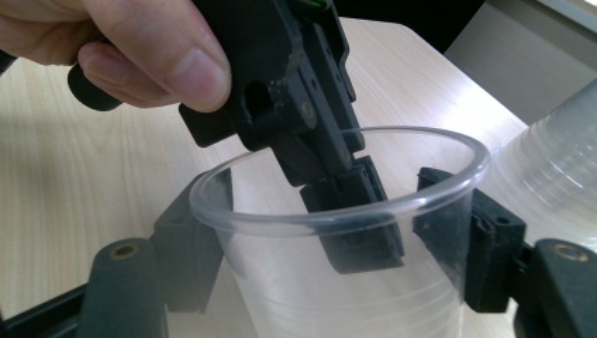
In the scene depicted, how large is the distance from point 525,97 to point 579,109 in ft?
4.89

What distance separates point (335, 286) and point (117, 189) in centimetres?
17.8

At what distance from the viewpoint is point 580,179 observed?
138mm

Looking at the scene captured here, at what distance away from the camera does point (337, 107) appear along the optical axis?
0.390 ft

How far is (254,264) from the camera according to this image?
6.9 cm

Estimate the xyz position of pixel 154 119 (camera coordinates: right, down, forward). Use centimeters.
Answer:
(-11.4, -3.9, 24.2)

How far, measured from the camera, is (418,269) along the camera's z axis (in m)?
0.07

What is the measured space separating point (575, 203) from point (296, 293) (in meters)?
0.15

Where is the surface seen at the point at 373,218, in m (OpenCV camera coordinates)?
(0.014, 0.009, 0.058)

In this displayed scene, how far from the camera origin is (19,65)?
23.7cm

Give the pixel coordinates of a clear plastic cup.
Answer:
(338, 302)

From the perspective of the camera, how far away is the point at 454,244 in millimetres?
68

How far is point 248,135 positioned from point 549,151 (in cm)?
14.9

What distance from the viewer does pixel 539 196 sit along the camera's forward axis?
150mm

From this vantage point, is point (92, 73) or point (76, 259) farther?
point (76, 259)

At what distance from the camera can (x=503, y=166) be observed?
0.17 meters

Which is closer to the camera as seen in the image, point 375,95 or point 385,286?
point 385,286
